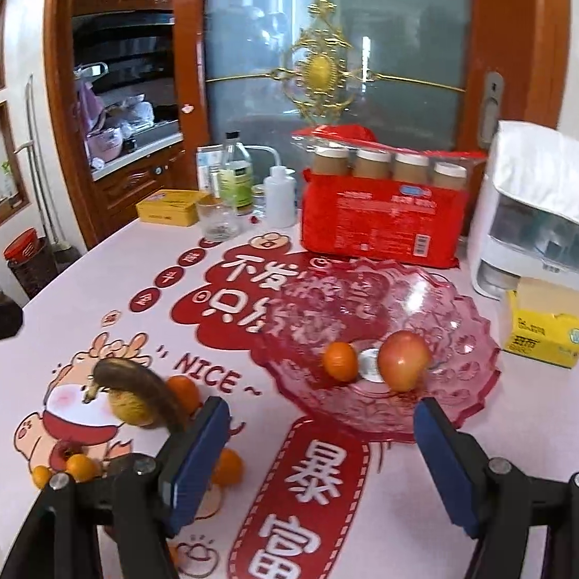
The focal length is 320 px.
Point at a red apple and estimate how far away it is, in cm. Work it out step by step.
Position in the image: (405, 354)
Endpoints: (387, 384), (417, 334)
Size in pixels = sqrt((417 - 387)^2 + (384 - 334)^2) = 58 px
True size: about 6.3 cm
Distance = focal length * true size / size in pixels = 320 * 6.3 / 58 = 34.8 cm
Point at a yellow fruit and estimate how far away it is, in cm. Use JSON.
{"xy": [83, 469], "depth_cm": 24.1}
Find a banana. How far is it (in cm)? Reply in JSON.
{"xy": [112, 373], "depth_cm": 26.5}
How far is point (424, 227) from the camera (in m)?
0.496
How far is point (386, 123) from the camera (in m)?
0.551
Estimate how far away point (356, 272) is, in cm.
43.5
